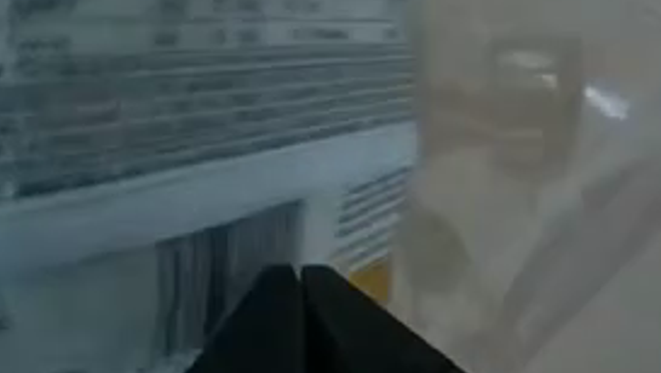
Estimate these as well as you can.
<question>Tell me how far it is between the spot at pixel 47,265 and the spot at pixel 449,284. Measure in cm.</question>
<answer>11.1</answer>
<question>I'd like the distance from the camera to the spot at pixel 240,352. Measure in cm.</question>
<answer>7.7</answer>
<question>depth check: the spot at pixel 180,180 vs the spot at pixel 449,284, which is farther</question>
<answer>spot at pixel 449,284</answer>
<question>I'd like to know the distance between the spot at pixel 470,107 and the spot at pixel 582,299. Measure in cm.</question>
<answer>5.1</answer>
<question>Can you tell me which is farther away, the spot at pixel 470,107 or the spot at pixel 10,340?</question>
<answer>spot at pixel 470,107</answer>
